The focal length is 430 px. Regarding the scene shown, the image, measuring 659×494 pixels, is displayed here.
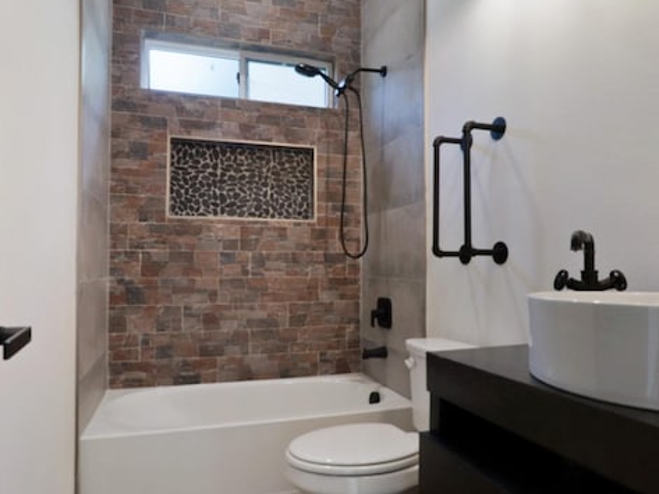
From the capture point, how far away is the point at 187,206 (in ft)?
8.32

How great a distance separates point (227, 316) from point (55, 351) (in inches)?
47.7

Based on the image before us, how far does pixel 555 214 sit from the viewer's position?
55.7 inches

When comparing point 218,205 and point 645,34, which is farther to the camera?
point 218,205

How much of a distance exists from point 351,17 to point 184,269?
1.95 meters

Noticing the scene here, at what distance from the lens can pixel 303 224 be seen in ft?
8.97

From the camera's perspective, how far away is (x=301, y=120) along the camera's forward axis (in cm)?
274

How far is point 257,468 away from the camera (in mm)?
1951

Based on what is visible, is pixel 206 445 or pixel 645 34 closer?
pixel 645 34

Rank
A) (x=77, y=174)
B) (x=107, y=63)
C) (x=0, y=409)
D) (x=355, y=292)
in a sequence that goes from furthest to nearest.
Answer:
1. (x=355, y=292)
2. (x=107, y=63)
3. (x=77, y=174)
4. (x=0, y=409)

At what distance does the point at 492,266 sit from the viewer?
169cm

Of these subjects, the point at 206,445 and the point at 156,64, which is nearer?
the point at 206,445

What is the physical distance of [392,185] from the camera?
8.09 ft

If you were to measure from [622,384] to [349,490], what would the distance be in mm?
997

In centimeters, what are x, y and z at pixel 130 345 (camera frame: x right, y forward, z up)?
(-112, 239, -56)

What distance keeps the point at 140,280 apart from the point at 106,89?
1.04 meters

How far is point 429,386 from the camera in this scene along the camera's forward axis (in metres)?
1.14

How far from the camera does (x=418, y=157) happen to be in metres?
2.18

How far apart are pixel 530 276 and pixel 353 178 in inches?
60.6

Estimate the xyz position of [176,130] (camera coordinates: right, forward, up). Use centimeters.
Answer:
(-89, 250, 68)

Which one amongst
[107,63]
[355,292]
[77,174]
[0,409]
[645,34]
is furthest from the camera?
[355,292]

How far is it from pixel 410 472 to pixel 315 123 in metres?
2.06

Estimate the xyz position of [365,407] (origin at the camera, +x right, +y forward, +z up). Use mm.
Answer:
(181, 2199, -817)
